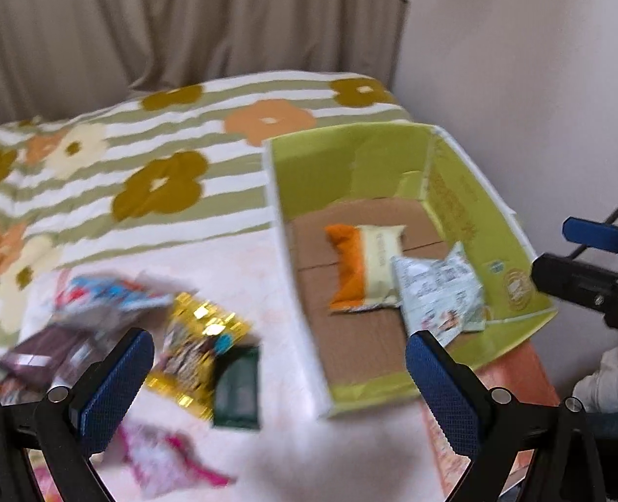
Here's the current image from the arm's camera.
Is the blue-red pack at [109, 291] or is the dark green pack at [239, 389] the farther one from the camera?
Looks like the dark green pack.
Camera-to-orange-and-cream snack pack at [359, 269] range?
It's roughly 0.336 m from the lens.
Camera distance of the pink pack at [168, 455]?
Somewhere near 0.209 m.
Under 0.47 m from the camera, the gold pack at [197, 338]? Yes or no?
yes
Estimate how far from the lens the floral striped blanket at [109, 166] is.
0.779 m from the camera.
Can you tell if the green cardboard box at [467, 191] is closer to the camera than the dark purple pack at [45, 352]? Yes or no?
no
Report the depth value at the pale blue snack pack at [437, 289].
Roughly 0.306 m.
